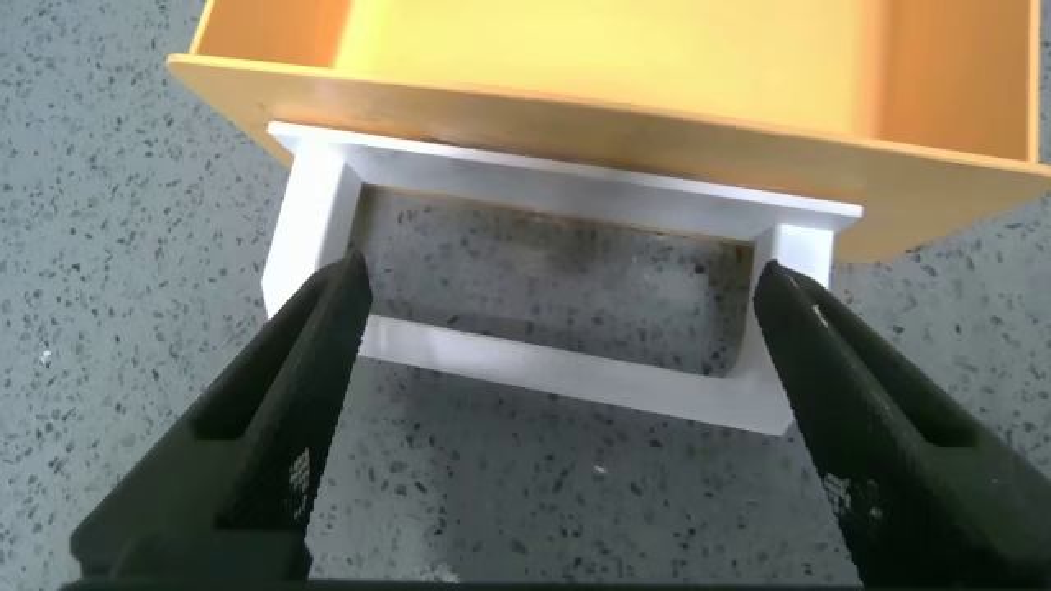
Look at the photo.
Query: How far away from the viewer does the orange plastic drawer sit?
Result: 149 mm.
